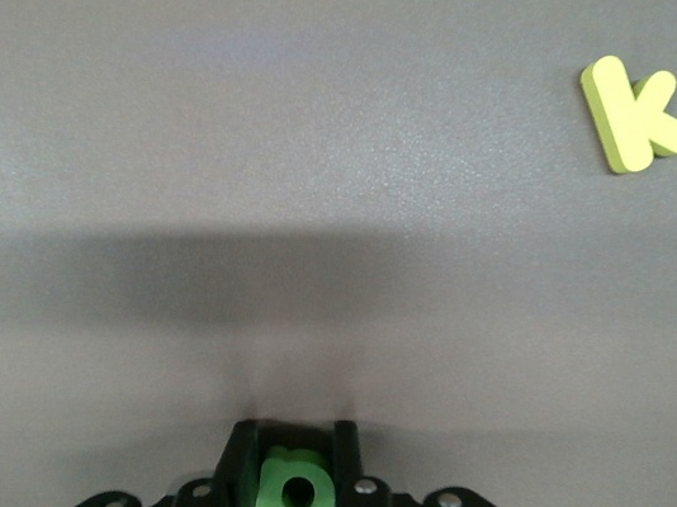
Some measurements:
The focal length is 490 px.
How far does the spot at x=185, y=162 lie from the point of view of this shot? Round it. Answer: 15cm
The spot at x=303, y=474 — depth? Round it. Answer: 14cm
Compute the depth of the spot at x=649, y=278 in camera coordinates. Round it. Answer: 15cm
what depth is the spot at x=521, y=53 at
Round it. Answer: 15cm
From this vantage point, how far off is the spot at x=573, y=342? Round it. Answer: 15cm
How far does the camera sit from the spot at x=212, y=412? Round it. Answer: 15cm
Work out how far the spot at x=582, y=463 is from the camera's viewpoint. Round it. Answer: 15cm
